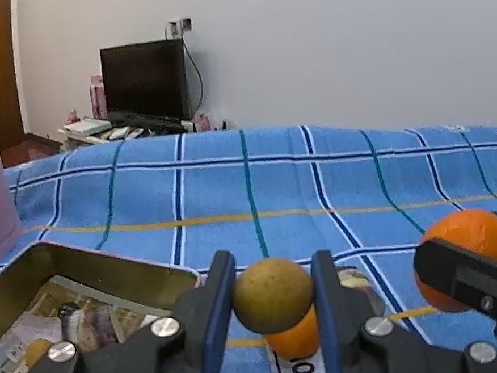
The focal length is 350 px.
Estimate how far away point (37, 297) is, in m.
0.217
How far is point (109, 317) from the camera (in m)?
0.169
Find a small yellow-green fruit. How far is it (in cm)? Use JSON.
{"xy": [274, 294], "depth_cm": 10.0}
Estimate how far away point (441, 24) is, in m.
1.117
